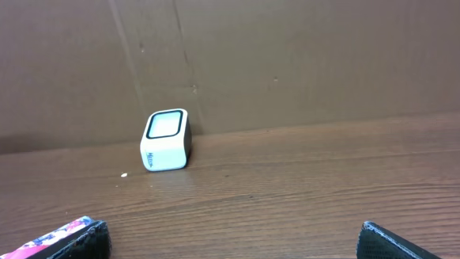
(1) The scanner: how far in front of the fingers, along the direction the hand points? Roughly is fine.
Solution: Around 39 cm to go.
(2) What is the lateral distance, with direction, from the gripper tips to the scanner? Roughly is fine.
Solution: It comes to 13 cm left.
